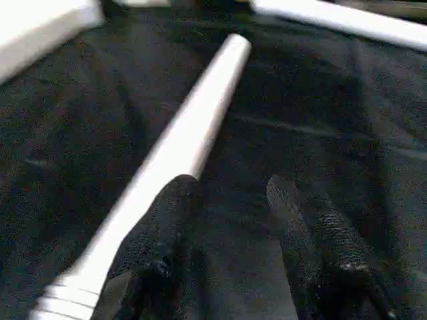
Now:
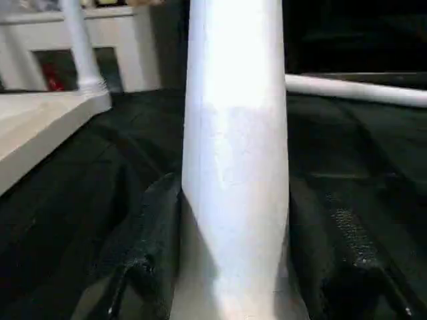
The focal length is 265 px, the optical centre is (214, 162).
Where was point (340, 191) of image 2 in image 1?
[303, 145]
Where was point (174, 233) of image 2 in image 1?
on the gripper
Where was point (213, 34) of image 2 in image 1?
out of view
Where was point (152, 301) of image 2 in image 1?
on the gripper
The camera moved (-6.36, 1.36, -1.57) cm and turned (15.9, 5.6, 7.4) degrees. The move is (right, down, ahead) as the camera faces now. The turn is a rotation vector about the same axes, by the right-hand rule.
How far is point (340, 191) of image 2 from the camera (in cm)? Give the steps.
Same point in image 1: (303, 145)
Lens distortion: small
With the camera's turn undone = (303, 145) rotated by (-15.9, -5.6, -7.4) degrees = (278, 209)
Disparity in x = 278 - 340 = -62 px
Pixels from centre = 278 - 214 = 64 px
Depth = (focal length × move right - pixels from centre × move ahead) / disparity = (265 × (-6.36) - 64 × (-1.57)) / (-62) = (-1685.4 - (-100.48)) / (-62) = -1584.92 / (-62) = 25.6 cm
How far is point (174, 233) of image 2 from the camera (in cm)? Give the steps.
Same point in image 1: it moves with the camera, so can't triangulate
Estimated depth ≈ 8.2 cm
